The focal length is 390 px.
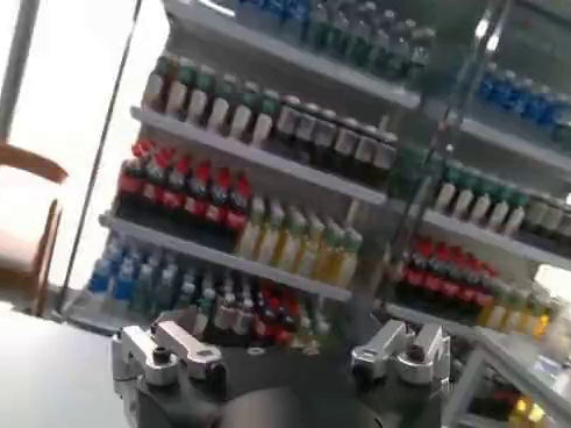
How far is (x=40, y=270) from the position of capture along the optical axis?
3.935 ft

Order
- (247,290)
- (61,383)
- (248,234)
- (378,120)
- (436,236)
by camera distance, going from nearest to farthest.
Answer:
(61,383) < (248,234) < (247,290) < (378,120) < (436,236)

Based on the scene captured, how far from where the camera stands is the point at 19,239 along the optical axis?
1.29 metres

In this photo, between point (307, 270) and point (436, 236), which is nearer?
point (307, 270)

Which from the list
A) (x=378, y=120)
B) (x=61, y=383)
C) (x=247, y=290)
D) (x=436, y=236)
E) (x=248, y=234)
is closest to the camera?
(x=61, y=383)

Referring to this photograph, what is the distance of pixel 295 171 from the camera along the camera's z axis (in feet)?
4.12

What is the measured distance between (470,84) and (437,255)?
0.60 metres

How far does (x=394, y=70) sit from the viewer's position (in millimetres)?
1322

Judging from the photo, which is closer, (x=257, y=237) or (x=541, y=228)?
(x=257, y=237)

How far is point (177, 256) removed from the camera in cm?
142.5

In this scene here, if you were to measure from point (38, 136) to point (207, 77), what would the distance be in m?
1.00

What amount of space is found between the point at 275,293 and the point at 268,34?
2.913 feet

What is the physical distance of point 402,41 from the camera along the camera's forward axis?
51.37 inches

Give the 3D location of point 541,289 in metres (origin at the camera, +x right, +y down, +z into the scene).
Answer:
(1.075, 0.318, 1.701)

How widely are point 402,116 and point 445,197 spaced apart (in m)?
0.32

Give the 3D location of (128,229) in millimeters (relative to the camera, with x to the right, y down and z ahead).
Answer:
(-504, 50, 1192)

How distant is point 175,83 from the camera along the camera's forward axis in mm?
1180

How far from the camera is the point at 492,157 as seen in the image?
162.9cm

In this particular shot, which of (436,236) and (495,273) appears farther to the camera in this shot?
(436,236)

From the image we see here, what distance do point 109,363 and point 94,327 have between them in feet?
2.72

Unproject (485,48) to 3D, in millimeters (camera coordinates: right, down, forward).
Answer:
(587, -489, 1185)

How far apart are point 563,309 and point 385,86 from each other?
2.721 feet

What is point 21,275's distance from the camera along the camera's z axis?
46.20 inches
